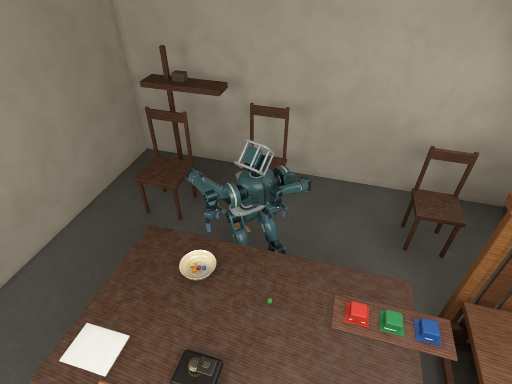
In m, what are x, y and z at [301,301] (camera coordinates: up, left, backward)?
(-0.666, -0.277, -1.964)

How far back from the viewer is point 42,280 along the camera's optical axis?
2.962 metres

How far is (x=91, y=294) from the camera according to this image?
285.0 cm

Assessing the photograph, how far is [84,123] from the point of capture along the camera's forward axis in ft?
11.535

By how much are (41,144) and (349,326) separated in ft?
10.093

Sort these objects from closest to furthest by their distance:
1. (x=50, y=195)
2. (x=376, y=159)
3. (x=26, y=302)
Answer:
(x=26, y=302), (x=50, y=195), (x=376, y=159)

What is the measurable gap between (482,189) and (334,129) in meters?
1.842

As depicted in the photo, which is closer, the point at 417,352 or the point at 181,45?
the point at 417,352

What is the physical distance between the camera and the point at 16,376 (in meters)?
2.322

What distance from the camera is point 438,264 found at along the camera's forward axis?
312.9 centimetres

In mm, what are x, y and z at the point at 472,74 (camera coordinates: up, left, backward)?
(1118, -2060, -3073)

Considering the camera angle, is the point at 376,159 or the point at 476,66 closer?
the point at 476,66

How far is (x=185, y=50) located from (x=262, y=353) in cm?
329.5

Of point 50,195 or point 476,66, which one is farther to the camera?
point 50,195

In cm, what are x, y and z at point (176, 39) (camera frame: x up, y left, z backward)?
(172.9, 90.1, -366.1)

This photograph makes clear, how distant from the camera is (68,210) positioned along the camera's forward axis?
3.513 metres

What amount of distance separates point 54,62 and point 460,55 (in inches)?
149.36

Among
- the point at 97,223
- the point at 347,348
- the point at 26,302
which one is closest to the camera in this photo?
the point at 347,348

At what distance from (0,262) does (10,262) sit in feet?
0.321

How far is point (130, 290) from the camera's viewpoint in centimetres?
201.8

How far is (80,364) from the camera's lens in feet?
5.446

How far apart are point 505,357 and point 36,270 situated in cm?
368.1

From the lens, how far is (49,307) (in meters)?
2.750
